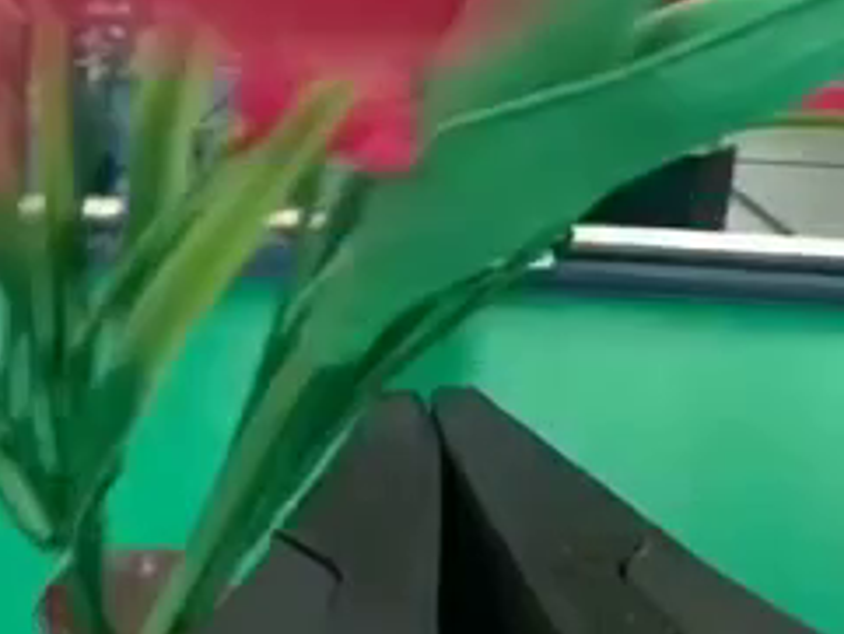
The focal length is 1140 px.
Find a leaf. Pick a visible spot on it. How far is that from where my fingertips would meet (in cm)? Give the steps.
Where the fingertips would meet: at (404, 458), depth ≈ 10.9 cm
Leaf: at (744, 47), depth ≈ 10.0 cm
Forward = object depth - fingertip depth = 10.0 - 10.9 = -0.9 cm
Right of the fingertips ≈ 2.9 cm
Down from the fingertips ≈ -3.8 cm
Total distance = sqrt(forward^2 + right^2 + down^2) = sqrt((-0.9)^2 + 2.9^2 + (-3.8)^2) = 4.9 cm
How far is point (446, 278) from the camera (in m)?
0.135
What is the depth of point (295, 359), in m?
0.161
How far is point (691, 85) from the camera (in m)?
0.103
